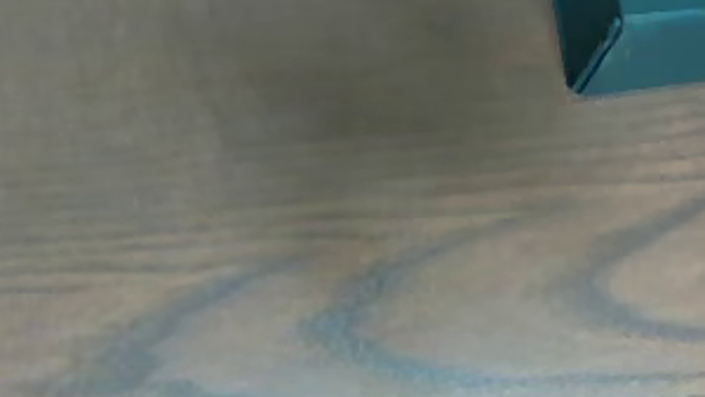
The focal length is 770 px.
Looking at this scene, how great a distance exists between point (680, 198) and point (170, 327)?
0.24 meters

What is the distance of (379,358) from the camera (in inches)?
13.16

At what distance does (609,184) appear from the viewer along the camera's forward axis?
0.34m

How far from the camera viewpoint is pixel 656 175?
1.125 ft

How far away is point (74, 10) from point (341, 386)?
0.21 m

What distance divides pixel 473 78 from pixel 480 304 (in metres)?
0.11

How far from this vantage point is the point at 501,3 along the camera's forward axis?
0.36 m

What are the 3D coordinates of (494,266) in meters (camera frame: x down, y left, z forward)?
(0.031, -0.064, 0.339)

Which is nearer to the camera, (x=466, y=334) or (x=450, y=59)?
(x=466, y=334)

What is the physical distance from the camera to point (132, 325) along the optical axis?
0.34 m

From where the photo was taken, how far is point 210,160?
0.35 meters

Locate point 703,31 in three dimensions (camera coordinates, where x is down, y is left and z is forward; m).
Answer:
(-0.066, -0.139, 0.287)

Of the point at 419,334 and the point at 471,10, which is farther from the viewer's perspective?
the point at 471,10

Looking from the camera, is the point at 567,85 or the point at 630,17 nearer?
the point at 630,17

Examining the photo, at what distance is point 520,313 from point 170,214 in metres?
0.16

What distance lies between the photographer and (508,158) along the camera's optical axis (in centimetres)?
34.8

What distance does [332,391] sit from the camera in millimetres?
333

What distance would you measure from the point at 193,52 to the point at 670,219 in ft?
0.77

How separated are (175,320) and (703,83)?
10.54 inches

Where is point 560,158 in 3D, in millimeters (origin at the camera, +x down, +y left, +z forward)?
(-19, -97, 347)

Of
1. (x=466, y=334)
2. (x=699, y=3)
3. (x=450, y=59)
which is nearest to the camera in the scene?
(x=699, y=3)

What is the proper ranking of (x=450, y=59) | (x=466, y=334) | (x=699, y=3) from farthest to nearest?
1. (x=450, y=59)
2. (x=466, y=334)
3. (x=699, y=3)

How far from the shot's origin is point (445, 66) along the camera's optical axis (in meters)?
0.36
